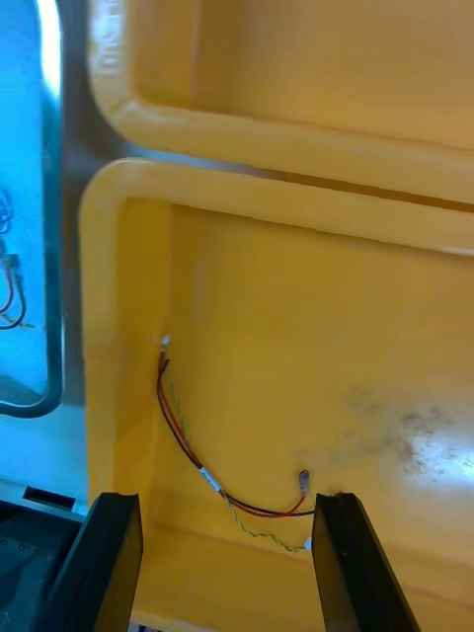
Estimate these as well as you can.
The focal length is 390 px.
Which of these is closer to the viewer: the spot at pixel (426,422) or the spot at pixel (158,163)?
the spot at pixel (158,163)
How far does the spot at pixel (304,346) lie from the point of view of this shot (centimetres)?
23.4 centimeters
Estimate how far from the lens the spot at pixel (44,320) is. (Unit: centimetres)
24.4 centimeters
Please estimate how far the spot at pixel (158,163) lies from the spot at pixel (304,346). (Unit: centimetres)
13.7 centimeters
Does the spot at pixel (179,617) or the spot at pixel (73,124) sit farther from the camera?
the spot at pixel (179,617)
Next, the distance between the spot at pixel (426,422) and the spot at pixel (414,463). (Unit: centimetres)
3.4 centimeters
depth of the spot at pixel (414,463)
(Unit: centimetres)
25.4 centimeters
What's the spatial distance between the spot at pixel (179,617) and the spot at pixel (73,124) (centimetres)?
31.7 centimeters
